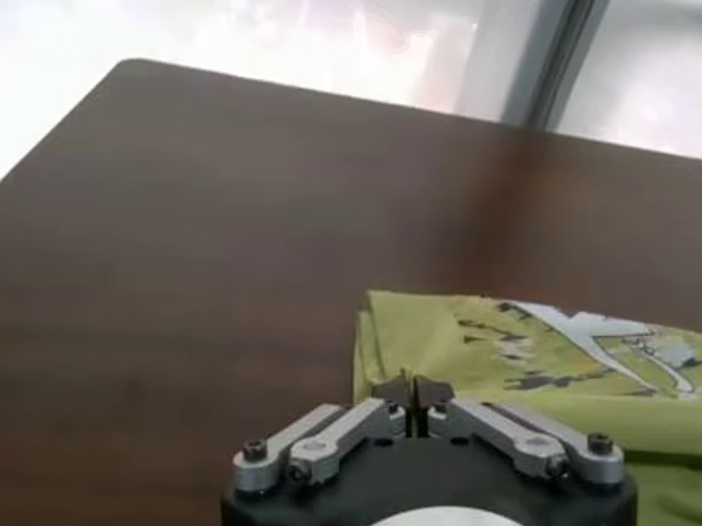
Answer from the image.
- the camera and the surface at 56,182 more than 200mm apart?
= yep
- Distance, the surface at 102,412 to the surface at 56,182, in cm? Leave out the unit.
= 20.6
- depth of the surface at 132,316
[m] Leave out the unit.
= 0.316
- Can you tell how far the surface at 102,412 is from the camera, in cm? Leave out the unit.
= 26.8
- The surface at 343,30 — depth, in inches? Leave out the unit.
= 28.1
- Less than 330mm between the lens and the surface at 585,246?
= nope
